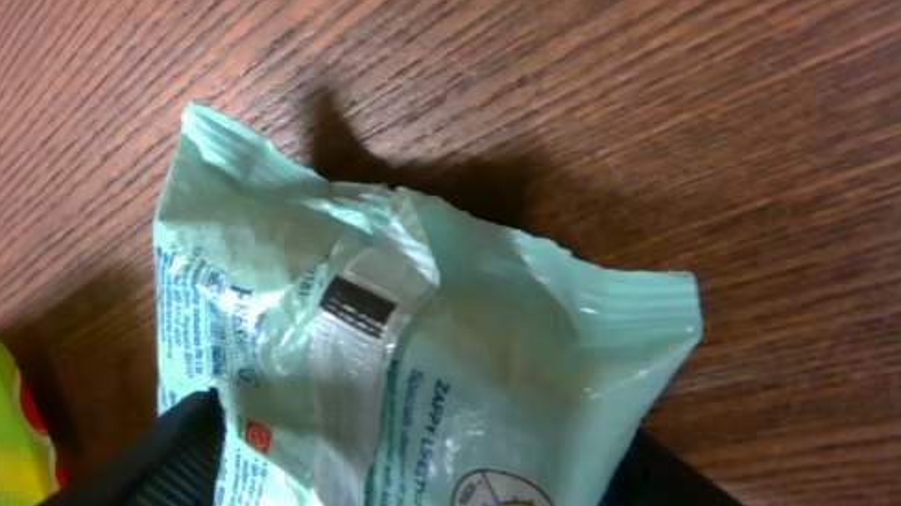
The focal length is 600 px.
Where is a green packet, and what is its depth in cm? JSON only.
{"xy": [436, 362], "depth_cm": 7.1}
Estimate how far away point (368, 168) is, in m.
0.105
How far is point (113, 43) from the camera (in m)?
0.128
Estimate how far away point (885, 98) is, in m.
0.069
